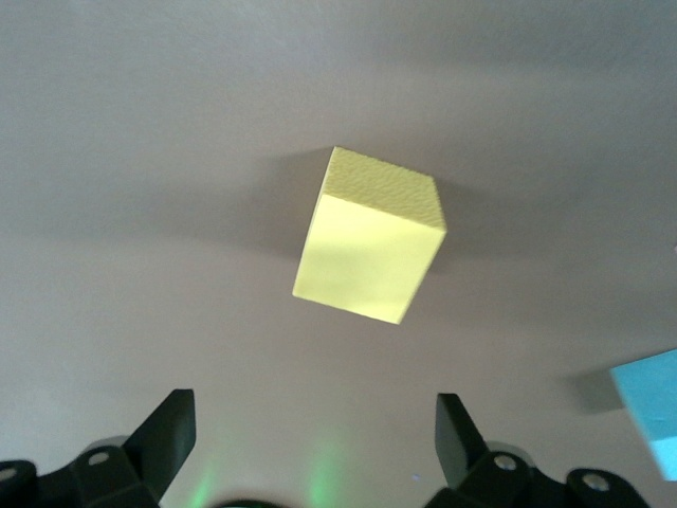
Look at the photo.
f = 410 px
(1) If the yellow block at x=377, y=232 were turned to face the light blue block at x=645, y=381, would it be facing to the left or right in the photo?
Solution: right
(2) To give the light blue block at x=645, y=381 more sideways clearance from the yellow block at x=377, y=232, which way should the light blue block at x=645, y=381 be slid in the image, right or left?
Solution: right
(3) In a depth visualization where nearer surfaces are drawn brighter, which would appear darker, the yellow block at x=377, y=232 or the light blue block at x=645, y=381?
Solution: the light blue block
